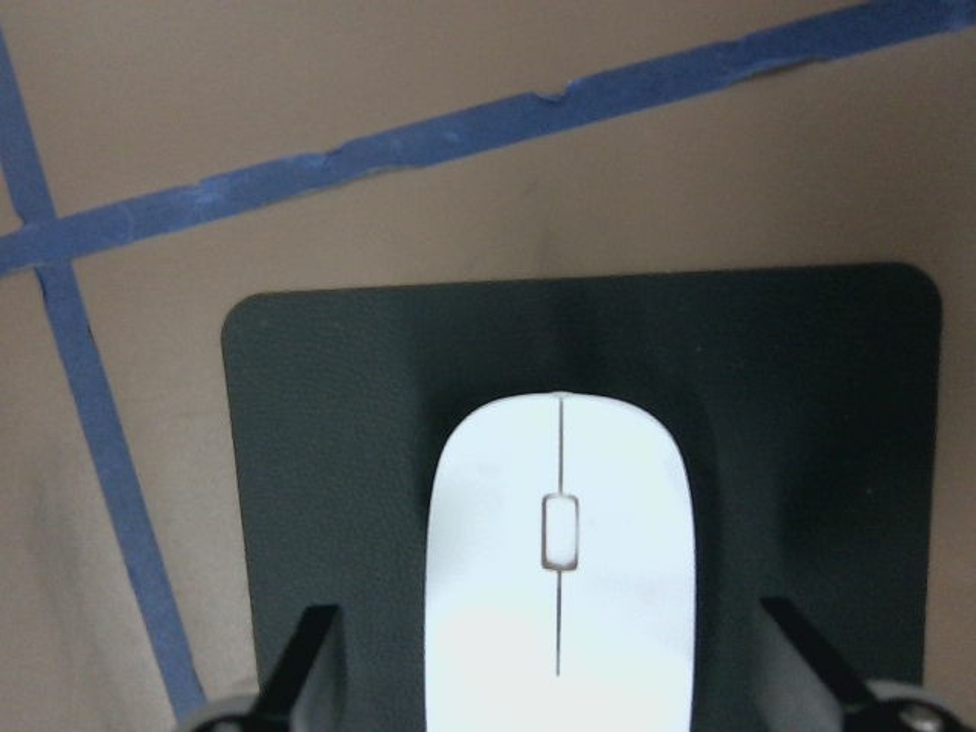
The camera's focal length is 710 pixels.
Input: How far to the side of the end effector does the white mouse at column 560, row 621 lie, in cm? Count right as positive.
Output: 0.3
